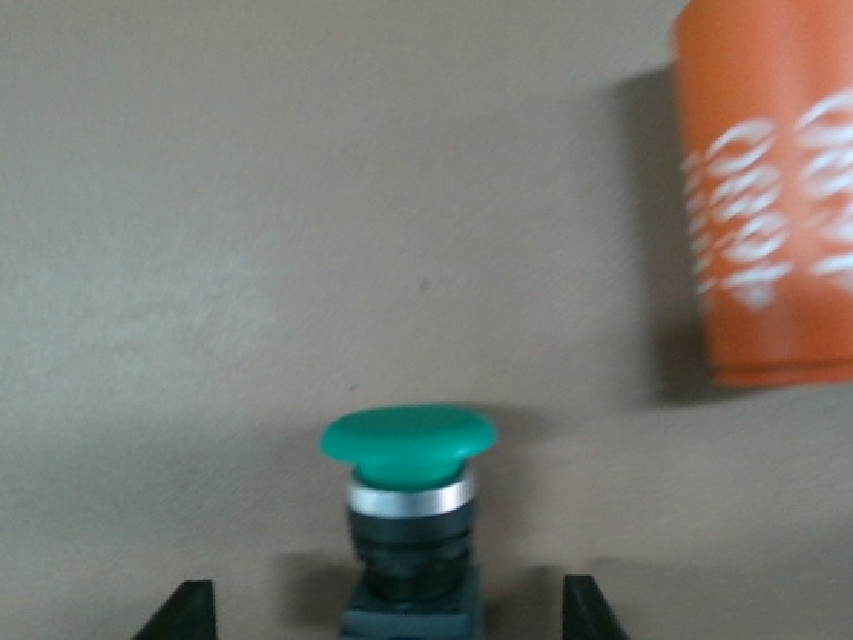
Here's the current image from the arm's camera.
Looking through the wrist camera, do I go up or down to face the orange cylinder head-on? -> up
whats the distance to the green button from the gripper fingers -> 5.8 centimeters
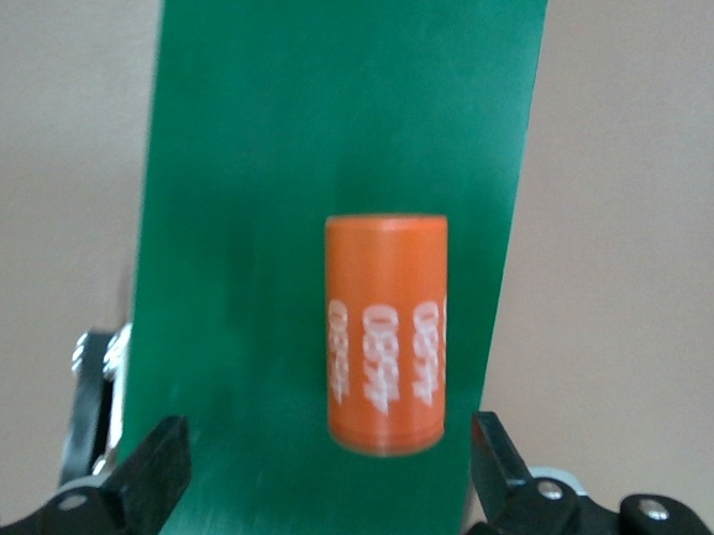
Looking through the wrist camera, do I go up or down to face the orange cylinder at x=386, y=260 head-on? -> up
